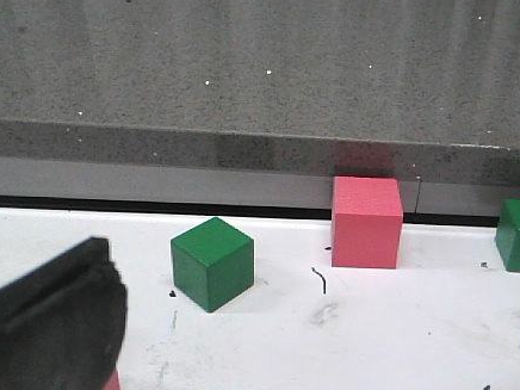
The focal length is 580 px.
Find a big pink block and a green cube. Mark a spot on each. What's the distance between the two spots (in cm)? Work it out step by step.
Big pink block: pixel (366, 212), depth ≈ 49.9 cm
Green cube: pixel (212, 254), depth ≈ 45.7 cm
Difference across the image ≈ 12.5 cm
Depth difference = 49.9 - 45.7 = 4.2 cm
Straight-line distance = sqrt(difference across the image^2 + depth difference^2) = sqrt(12.5^2 + 4.2^2) = 13.2 cm
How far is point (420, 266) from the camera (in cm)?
53.7
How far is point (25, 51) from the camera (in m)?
0.664
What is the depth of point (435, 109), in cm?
61.0
